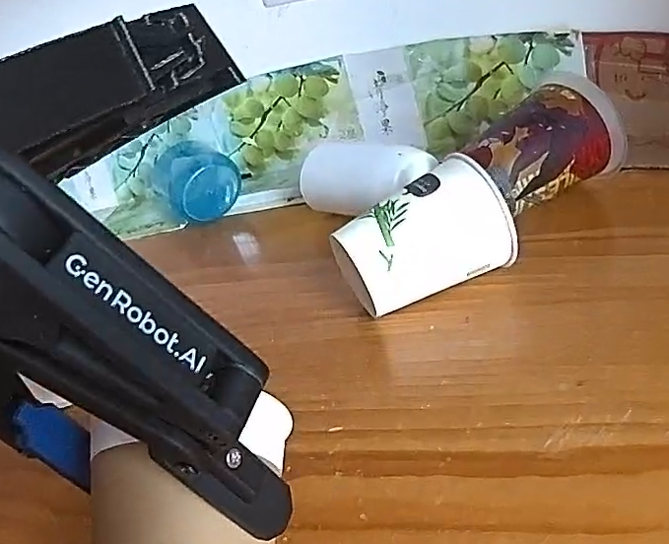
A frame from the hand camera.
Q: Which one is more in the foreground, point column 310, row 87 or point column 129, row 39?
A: point column 129, row 39
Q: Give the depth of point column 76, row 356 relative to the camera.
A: approximately 11.2 cm
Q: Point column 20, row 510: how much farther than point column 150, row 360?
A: approximately 17.0 cm
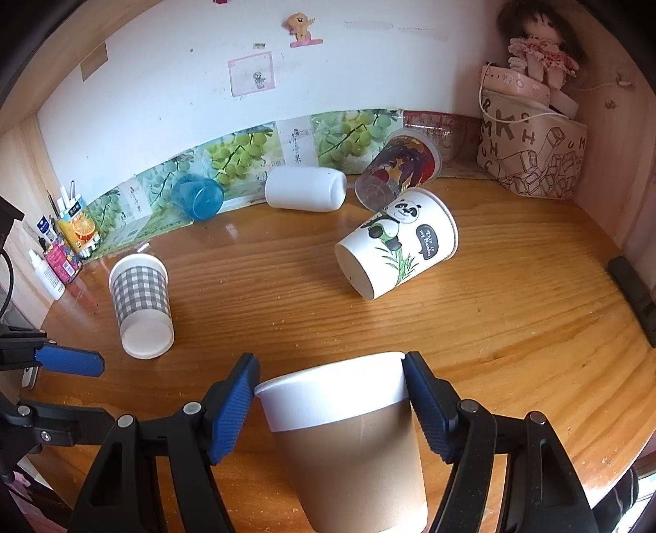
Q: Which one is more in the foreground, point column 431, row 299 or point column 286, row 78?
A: point column 431, row 299
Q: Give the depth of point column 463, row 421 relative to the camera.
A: approximately 6.5 cm
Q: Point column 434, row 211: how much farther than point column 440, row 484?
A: approximately 7.2 cm
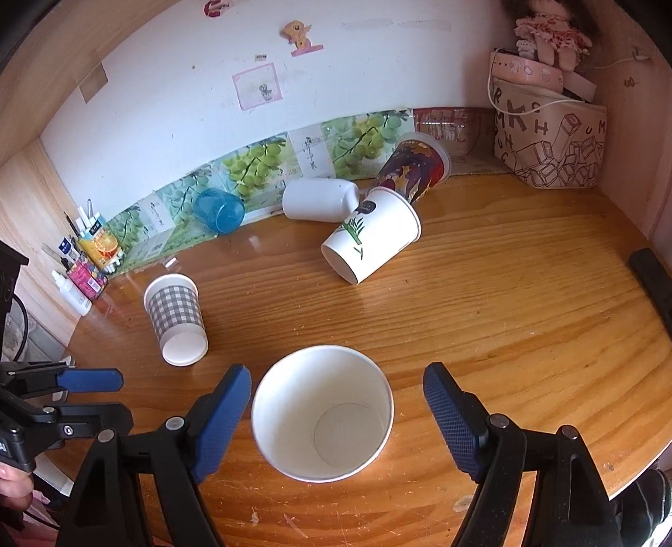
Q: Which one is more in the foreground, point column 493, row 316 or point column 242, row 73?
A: point column 493, row 316
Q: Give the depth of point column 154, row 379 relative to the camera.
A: approximately 24.7 cm
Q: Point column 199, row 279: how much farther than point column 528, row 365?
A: approximately 18.2 cm
